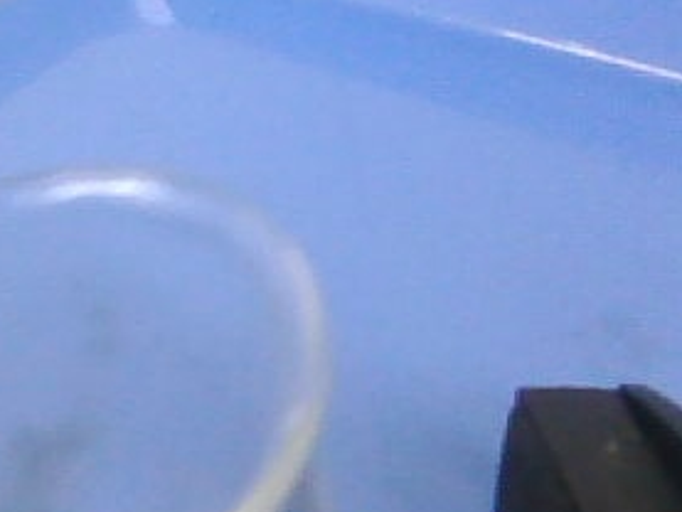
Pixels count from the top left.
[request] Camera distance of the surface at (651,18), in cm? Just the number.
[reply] 19.8
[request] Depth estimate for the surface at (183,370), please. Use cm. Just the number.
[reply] 18.2
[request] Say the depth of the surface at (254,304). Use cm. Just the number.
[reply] 19.1
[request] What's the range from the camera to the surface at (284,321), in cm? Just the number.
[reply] 18.4
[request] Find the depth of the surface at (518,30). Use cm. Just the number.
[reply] 21.1
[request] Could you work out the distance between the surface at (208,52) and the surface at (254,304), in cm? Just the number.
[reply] 6.6
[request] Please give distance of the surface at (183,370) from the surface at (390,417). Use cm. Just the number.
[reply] 3.3
